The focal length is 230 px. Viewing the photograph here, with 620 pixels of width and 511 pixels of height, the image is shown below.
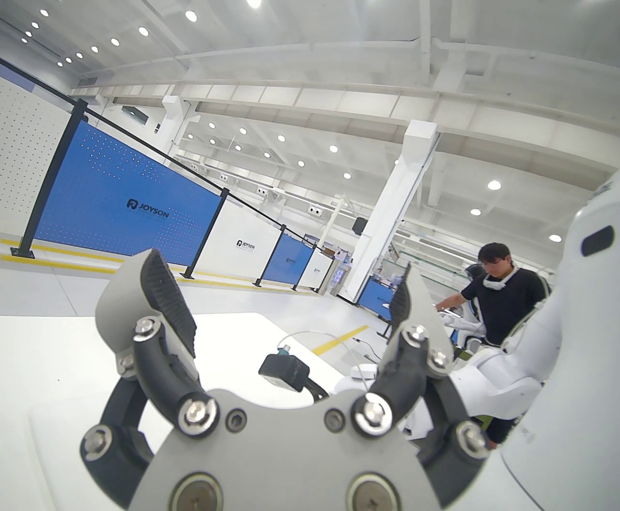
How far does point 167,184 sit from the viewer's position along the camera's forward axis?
6.936ft

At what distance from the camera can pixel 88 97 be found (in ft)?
22.166

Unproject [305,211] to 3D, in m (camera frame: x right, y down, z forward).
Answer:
(0.347, -1.384, 6.890)

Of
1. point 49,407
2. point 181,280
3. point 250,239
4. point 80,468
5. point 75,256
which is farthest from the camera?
point 250,239

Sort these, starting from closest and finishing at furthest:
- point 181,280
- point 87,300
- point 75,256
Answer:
point 87,300 → point 75,256 → point 181,280

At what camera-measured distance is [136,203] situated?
6.487ft

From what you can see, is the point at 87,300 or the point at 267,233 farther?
the point at 267,233

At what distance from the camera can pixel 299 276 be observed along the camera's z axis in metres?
4.986

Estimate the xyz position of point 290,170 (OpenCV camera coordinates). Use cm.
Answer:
(-9.9, -264.7, 692.0)

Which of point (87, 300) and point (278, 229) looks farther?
point (278, 229)

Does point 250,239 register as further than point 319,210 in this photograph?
No

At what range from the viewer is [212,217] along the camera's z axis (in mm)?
2672

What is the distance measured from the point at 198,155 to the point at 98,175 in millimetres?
6437

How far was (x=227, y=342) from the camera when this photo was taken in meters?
0.638

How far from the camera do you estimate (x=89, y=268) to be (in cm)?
174.0

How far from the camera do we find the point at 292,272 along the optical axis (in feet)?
15.362

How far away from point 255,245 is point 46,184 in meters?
2.327

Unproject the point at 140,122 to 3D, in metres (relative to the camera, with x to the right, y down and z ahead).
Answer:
(-4.699, -4.161, 6.808)

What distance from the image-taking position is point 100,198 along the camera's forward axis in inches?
68.73

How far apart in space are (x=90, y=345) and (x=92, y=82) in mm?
10555

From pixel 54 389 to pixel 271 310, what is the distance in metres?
2.831

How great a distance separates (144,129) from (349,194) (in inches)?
255.28

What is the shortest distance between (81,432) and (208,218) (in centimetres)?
257.3
